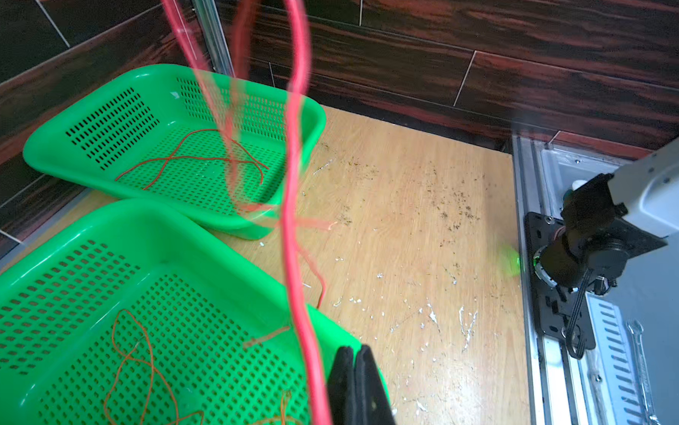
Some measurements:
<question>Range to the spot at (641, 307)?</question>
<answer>0.342 meters</answer>
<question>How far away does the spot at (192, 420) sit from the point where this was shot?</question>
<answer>0.273 meters</answer>
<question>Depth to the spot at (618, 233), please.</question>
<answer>0.254 meters</answer>
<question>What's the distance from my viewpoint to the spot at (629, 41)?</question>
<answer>0.386 meters</answer>
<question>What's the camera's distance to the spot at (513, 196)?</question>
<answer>0.462 meters</answer>
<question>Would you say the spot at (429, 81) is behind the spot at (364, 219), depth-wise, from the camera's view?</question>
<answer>Yes</answer>
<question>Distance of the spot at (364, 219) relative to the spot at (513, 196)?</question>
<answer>0.287 meters</answer>
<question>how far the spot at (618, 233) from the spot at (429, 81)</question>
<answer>0.408 meters</answer>
